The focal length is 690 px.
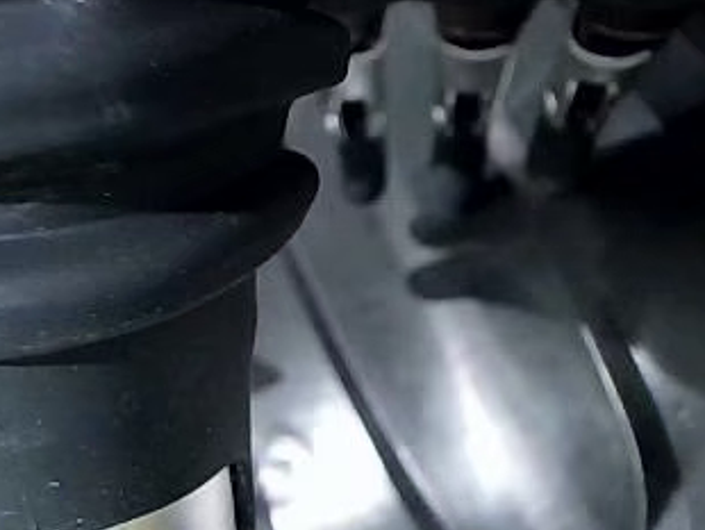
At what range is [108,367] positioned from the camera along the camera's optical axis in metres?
0.06

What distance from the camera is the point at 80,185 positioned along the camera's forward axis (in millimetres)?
50

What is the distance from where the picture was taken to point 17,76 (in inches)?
1.70

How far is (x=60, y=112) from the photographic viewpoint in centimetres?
4.4

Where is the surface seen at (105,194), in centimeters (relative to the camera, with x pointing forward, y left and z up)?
(5.1, 1.8, 0.5)

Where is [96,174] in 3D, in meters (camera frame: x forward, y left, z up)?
(0.050, 0.018, 0.007)

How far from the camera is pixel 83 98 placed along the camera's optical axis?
44 millimetres

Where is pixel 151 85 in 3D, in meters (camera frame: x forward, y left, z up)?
(0.046, 0.013, 0.012)

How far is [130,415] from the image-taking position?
0.207 ft

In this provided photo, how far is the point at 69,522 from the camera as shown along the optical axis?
68 millimetres

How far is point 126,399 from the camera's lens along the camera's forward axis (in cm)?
6.2

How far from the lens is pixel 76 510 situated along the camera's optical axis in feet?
0.22
